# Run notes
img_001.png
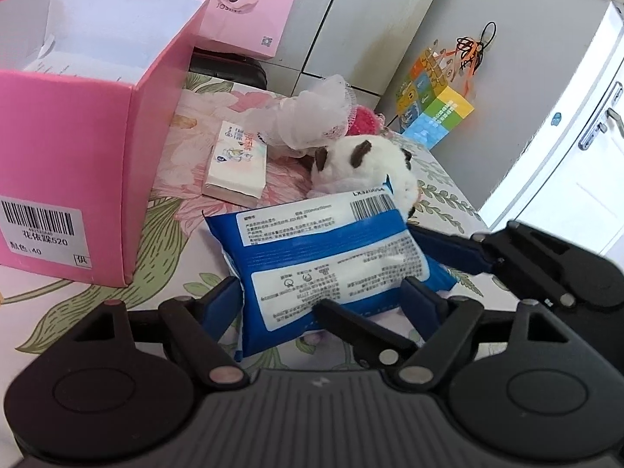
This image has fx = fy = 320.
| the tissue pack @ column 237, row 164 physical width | 4.4 cm |
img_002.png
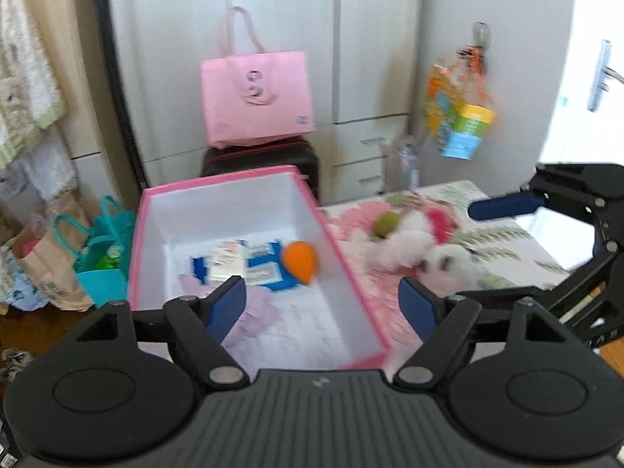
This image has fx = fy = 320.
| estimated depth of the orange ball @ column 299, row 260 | 39.0 cm |
